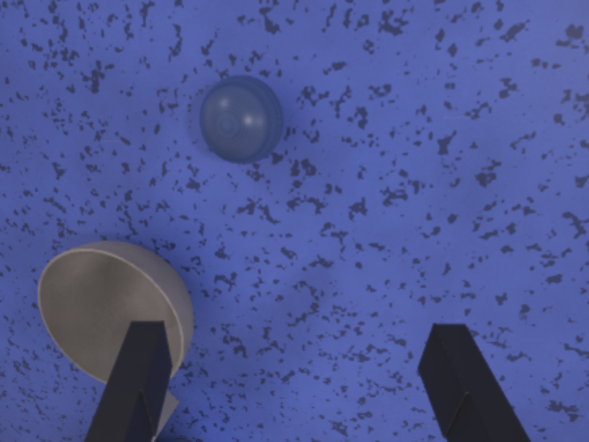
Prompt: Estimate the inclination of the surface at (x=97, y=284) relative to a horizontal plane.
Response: 46°

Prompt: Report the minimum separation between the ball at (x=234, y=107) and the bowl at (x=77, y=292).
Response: 6.4cm

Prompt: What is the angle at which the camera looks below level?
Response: 67°

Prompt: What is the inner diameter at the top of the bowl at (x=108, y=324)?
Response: 8.4cm

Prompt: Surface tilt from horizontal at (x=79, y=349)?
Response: 83°

